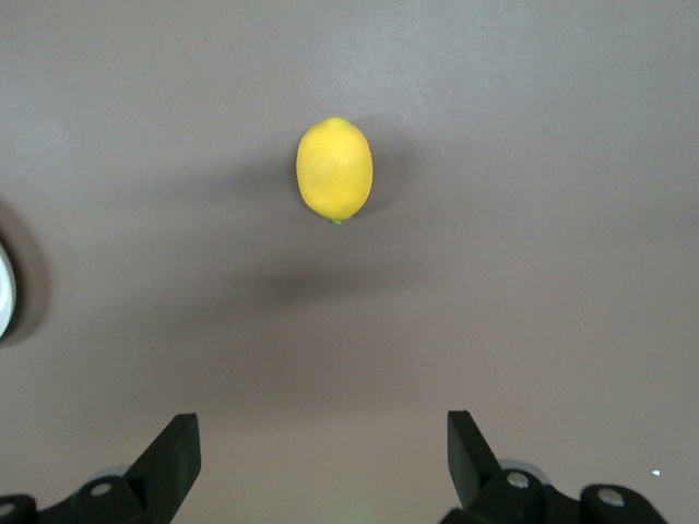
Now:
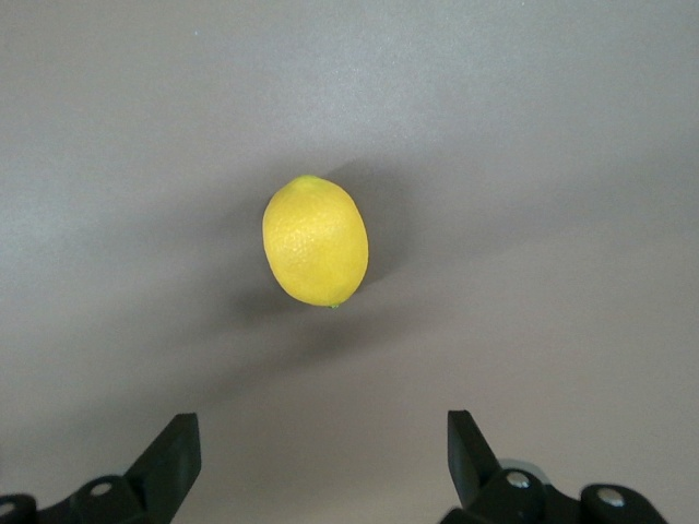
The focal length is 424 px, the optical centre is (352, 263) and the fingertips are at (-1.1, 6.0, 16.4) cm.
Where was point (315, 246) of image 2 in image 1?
[335, 168]
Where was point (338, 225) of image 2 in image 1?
[353, 156]
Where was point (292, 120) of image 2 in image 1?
[333, 74]
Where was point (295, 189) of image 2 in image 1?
[327, 125]
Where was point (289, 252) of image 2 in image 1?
[315, 169]
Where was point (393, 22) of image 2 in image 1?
[424, 14]
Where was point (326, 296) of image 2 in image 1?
[334, 209]
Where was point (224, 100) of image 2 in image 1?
[286, 49]
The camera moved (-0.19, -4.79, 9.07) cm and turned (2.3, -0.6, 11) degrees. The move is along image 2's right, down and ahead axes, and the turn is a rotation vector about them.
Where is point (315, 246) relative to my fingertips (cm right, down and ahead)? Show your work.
In image 1: (335, 168)
Lens distortion: small
Corrected for the turn = (335, 168) rotated by (-2.3, 0.6, -11) degrees = (323, 190)
Disparity in y = 190 - 246 = -56 px
Pixels from centre = 190 - 263 = -73 px
Depth = (focal length * move down - pixels from centre * move ahead) / disparity = (424 * (-4.79) - (-73) * 9.07) / (-56) = (-2030.96 - (-662.11)) / (-56) = -1368.85 / (-56) = 24.4 cm
Right of the camera = (x - centre x) * depth / focal length = (315 - 352) * 24.4 / 424 = -2.1 cm
Down from the camera = (y - centre y) * depth / focal length = (246 - 263) * 24.4 / 424 = -1.0 cm
From the fingertips = (right, down, depth) - fingertips = (-2.1, -1.0, 24.4) - (-1.1, 6.0, 16.4) = (-1.0, -7.0, 8.0) cm
Between the fingers? no
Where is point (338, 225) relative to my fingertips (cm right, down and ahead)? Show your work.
In image 1: (353, 156)
Lens distortion: small
Corrected for the turn = (353, 156) rotated by (-2.3, 0.6, -11) degrees = (339, 175)
Disparity in y = 175 - 225 = -50 px
Pixels from centre = 175 - 263 = -88 px
Depth = (focal length * move down - pixels from centre * move ahead) / disparity = (424 * (-4.79) - (-88) * 9.07) / (-50) = (-2030.96 - (-798.16)) / (-50) = -1232.8 / (-50) = 24.7 cm
Right of the camera = (x - centre x) * depth / focal length = (338 - 352) * 24.7 / 424 = -0.8 cm
Down from the camera = (y - centre y) * depth / focal length = (225 - 263) * 24.7 / 424 = -2.2 cm
From the fingertips = (right, down, depth) - fingertips = (-0.8, -2.2, 24.7) - (-1.1, 6.0, 16.4) = (0.3, -8.2, 8.3) cm
Between the fingers? no
